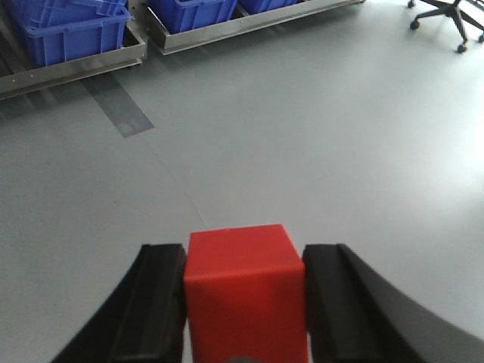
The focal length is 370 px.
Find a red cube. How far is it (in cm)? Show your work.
Position in the image: (244, 291)
Edges: (185, 298), (304, 292)
Apparent size = sqrt((304 - 185)**2 + (298 - 292)**2) = 119 px
Physical size ~ 3.5 cm
Distance = focal length * physical size / apparent size = 370 * 3.5 / 119 = 10.9 cm
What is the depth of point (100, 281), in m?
1.069
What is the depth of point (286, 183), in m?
1.472
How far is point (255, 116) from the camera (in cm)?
170.4
